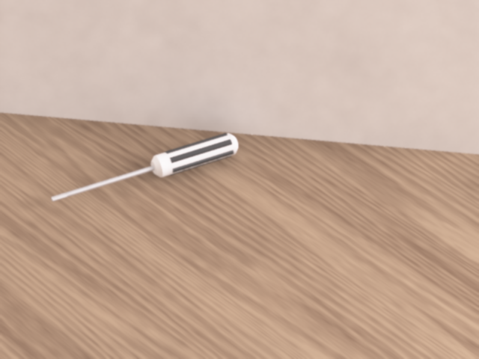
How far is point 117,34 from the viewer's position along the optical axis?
1281 mm

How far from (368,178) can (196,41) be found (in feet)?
0.467

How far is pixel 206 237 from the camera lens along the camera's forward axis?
123.9cm

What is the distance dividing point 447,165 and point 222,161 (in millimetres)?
147

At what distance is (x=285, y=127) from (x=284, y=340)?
0.193 metres

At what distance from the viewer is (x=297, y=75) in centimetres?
128.3

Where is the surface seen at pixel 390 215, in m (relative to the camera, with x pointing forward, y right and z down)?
(1.255, 0.096, 0.023)

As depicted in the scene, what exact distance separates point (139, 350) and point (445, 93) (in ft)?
0.891

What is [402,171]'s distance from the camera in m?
1.289

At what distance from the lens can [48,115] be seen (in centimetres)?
133.3

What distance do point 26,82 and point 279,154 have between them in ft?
0.575

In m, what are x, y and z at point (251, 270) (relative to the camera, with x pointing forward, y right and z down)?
(1.215, 0.007, 0.056)

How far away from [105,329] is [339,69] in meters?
0.237

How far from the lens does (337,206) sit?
1.262 metres

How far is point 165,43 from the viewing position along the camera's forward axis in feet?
4.202

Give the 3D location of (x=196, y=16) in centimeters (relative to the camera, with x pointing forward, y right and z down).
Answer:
(126.3, -2.7, -10.4)

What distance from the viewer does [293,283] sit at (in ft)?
3.957

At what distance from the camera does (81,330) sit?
117.5 centimetres
